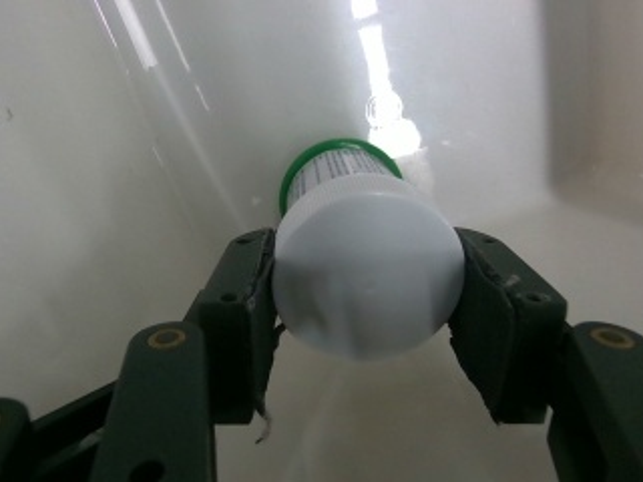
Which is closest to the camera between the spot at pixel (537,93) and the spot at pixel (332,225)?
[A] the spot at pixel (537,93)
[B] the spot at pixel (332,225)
[B] the spot at pixel (332,225)

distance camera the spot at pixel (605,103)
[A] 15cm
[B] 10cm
[A] 15cm

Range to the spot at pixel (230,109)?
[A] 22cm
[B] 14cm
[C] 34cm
[B] 14cm

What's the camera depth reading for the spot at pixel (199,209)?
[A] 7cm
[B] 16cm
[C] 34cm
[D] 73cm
[B] 16cm

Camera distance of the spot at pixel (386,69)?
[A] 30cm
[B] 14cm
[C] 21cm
[B] 14cm

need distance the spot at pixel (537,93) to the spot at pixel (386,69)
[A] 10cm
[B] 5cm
[B] 5cm

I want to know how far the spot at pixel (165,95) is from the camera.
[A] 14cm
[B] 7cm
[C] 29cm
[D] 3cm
[A] 14cm

